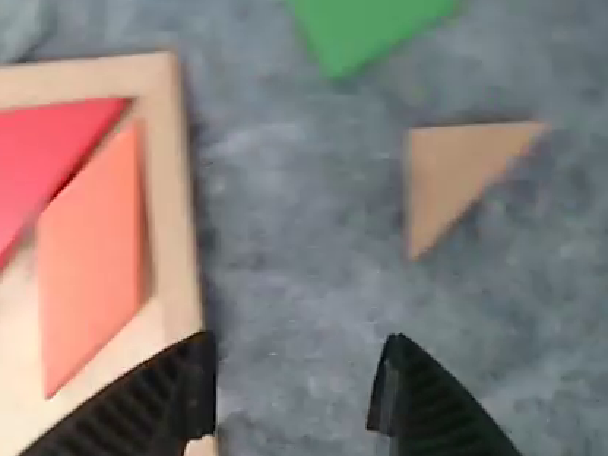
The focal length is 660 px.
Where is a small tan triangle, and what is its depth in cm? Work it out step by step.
Location: (458, 161)
Edge pixels: (415, 128), (482, 195)
Apparent size = √((482 − 415)² + (195 − 128)²) = 95 px
Real size ≈ 2.5 cm
Depth = focal length × real size ÷ apparent size = 660 × 2.5 ÷ 95 = 17.4 cm
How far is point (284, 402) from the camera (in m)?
0.190
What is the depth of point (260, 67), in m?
0.172
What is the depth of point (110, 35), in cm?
17.1
